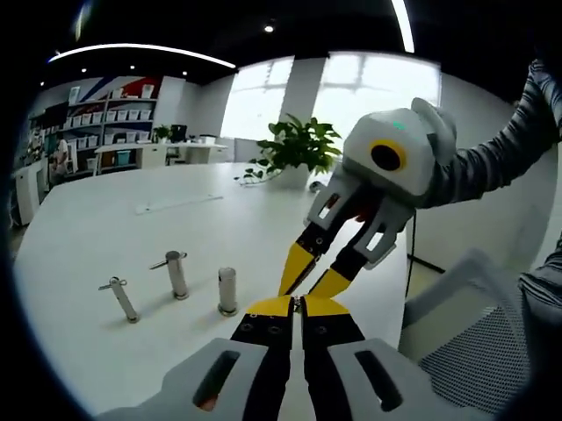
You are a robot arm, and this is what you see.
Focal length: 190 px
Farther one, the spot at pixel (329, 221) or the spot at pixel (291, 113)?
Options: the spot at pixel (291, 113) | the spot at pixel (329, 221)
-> the spot at pixel (291, 113)
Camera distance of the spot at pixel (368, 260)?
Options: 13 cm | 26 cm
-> 13 cm
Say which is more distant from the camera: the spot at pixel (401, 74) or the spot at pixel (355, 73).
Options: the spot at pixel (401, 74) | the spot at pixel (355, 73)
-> the spot at pixel (355, 73)
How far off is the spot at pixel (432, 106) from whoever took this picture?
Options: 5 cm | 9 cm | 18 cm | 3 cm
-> 9 cm
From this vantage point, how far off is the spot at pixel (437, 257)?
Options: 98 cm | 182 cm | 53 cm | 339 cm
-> 182 cm
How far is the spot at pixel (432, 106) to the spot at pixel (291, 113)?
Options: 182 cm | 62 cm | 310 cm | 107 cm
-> 310 cm
